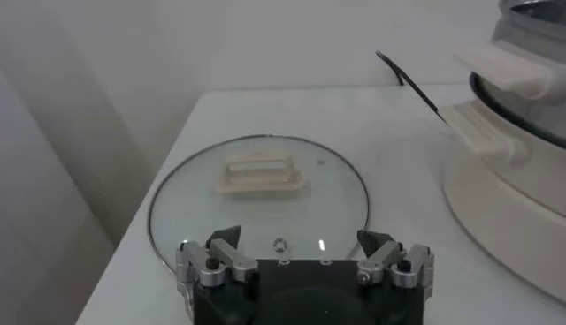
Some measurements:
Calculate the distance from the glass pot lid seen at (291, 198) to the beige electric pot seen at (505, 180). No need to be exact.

About 22 centimeters apart.

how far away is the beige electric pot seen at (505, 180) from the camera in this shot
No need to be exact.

I'd say 26 centimeters.

